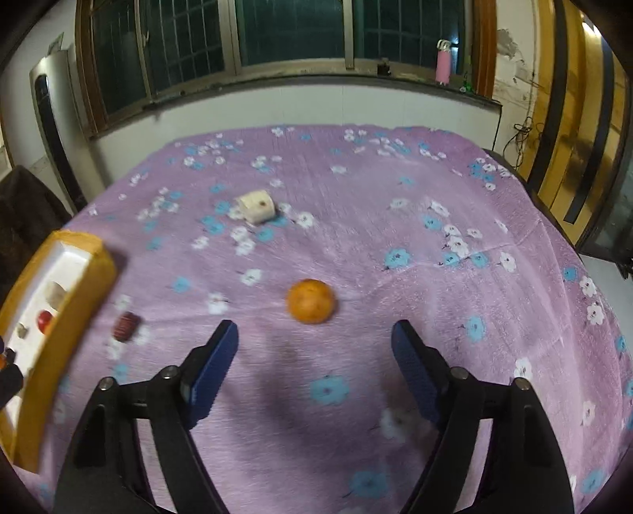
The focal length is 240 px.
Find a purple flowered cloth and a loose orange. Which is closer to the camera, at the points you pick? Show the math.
Purple flowered cloth: at (396, 237), depth ~ 21.3 cm
Loose orange: at (313, 301), depth ~ 15.3 cm
Comparison: 15.3 < 21.3
Closer: loose orange
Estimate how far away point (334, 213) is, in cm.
25.3
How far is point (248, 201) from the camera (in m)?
0.230
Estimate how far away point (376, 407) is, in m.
0.124
